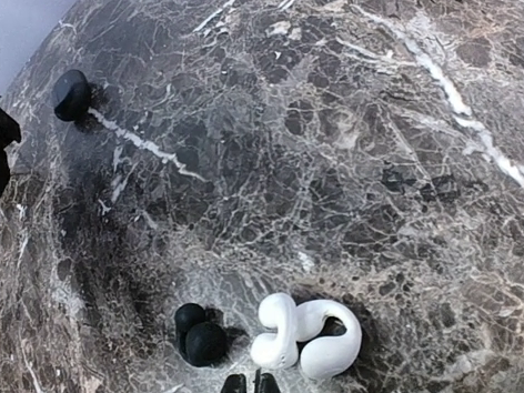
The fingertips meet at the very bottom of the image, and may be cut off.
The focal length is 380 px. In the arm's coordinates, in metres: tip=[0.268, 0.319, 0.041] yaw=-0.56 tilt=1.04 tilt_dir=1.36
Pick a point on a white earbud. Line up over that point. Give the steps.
White earbud: at (274, 351)
Going straight down, the gripper lands at: (301, 387)
Gap right in the image ≈ 0.000 m
Gap up in the image ≈ 0.012 m
Image right, in the arm's axes = (cos(yaw), sin(yaw)) = (cos(-0.56), sin(-0.56)) = (0.847, -0.531)
Image up, in the arm's axes = (-sin(yaw), cos(yaw)) = (0.531, 0.847)
Move = gap right · image right + gap up · image up = 0.000 · (0.847, -0.531) + 0.012 · (0.531, 0.847) = (0.006, 0.010) m
Target = tip + move = (0.268, 0.319) + (0.006, 0.010) = (0.274, 0.329) m
Length of the move = √(0.006² + 0.010²) = 0.012 m
Lined up to begin with (within 0.02 m)? 0.012 < 0.02, so yes
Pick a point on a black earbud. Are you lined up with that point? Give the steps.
Black earbud: at (203, 342)
Going straight down, the gripper lands at: (301, 387)
Gap right in the image ≈ -0.032 m
Gap up in the image ≈ 0.017 m
Image right, in the arm's axes = (cos(yaw), sin(yaw)) = (cos(-0.56), sin(-0.56)) = (0.847, -0.531)
Image up, in the arm's axes = (-sin(yaw), cos(yaw)) = (0.531, 0.847)
Move = gap right · image right + gap up · image up = -0.032 · (0.847, -0.531) + 0.017 · (0.531, 0.847) = (-0.018, 0.031) m
Target = tip + move = (0.268, 0.319) + (-0.018, 0.031) = (0.250, 0.350) m
Length of the move = √((-0.018)² + 0.031²) = 0.036 m
Lined up (within 0.02 m)? 0.036 ≥ 0.02, so no
